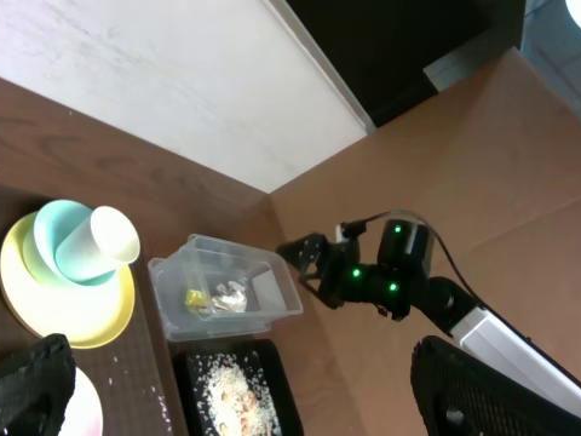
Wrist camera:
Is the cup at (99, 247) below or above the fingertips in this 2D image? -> above
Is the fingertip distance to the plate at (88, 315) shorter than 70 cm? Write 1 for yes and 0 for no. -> 1
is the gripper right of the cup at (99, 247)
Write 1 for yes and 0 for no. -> 1
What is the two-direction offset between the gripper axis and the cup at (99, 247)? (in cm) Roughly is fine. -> left by 16 cm; down by 15 cm
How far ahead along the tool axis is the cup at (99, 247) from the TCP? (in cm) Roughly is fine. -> approximately 32 cm
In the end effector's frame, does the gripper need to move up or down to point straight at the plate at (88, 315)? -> down
